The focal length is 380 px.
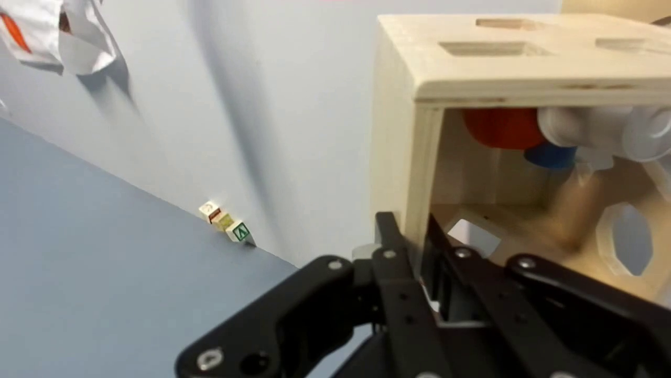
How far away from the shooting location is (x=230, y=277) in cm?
80.2

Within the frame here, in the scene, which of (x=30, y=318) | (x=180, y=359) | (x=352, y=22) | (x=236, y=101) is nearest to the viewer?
(x=180, y=359)

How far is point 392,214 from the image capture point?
16.2 centimetres

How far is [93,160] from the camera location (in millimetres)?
1216

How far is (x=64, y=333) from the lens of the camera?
73.7cm

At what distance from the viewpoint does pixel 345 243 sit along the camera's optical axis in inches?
23.73

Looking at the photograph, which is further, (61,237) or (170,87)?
(61,237)

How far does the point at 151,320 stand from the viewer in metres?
0.740

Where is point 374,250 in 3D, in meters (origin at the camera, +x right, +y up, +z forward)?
(0.013, -0.021, 0.134)

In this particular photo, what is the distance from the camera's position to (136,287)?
2.633ft

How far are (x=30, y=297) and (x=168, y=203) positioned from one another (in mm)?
340

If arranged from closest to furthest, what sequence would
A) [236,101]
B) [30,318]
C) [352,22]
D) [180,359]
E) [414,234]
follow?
[180,359], [414,234], [352,22], [236,101], [30,318]

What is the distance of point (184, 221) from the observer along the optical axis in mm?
943

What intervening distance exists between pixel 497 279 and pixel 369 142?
34.0 cm

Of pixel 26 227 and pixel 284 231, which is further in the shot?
pixel 26 227

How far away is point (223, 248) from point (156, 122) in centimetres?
30.3

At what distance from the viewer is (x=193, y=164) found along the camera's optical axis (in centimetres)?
77.9

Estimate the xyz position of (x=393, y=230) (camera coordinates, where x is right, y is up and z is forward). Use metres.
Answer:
(0.022, -0.015, 0.148)

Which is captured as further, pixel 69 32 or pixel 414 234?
pixel 69 32

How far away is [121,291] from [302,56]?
2.169ft

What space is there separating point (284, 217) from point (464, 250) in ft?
1.861

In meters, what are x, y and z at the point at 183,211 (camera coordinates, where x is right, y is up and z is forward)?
(-0.388, -0.052, 0.969)

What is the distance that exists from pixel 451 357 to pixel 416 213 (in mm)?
60
